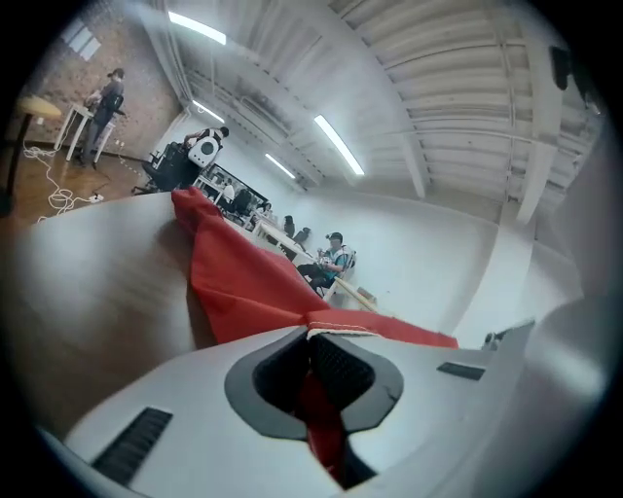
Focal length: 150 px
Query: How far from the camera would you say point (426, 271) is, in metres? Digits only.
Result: 1.86
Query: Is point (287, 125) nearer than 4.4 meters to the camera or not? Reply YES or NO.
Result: YES
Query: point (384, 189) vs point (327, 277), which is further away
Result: point (384, 189)
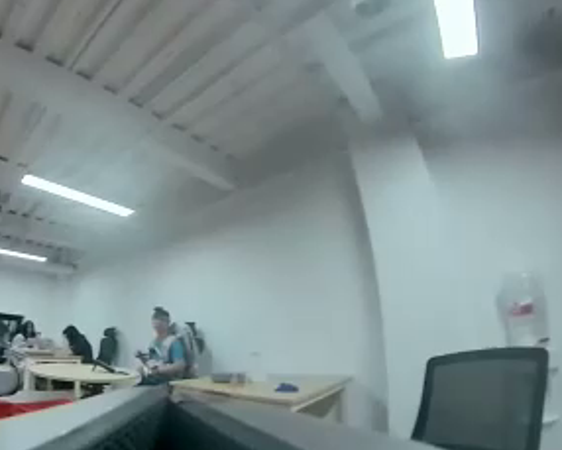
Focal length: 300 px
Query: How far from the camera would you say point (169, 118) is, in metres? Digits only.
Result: 2.45
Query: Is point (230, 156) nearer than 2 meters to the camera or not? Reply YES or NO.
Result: NO
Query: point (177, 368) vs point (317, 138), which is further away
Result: point (317, 138)
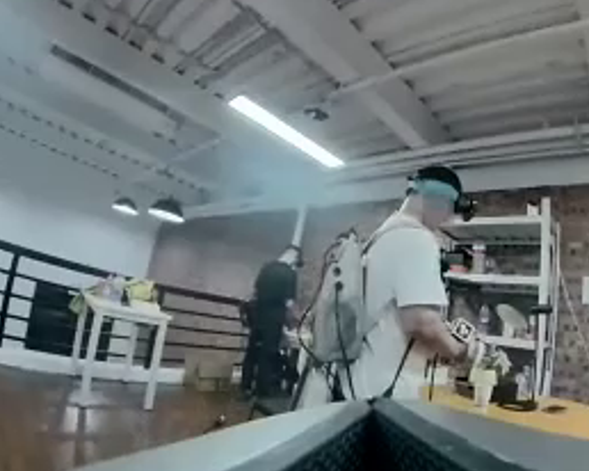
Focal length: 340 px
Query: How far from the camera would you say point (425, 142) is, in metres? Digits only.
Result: 2.84
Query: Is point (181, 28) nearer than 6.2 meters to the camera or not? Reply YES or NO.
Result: YES
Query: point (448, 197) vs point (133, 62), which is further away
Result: point (133, 62)
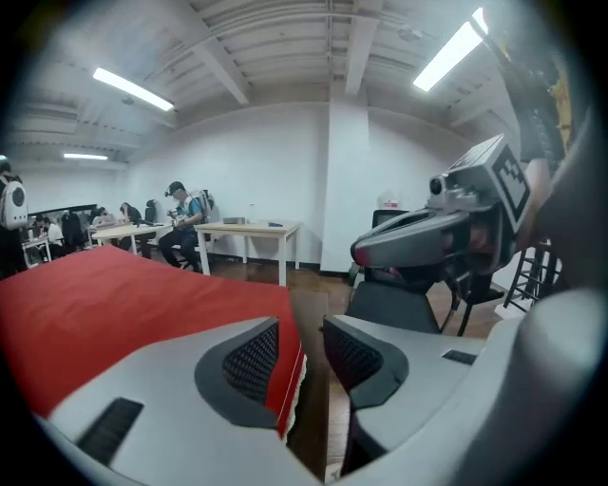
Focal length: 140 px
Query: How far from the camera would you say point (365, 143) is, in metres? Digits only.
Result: 1.56
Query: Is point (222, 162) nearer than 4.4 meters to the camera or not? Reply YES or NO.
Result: YES
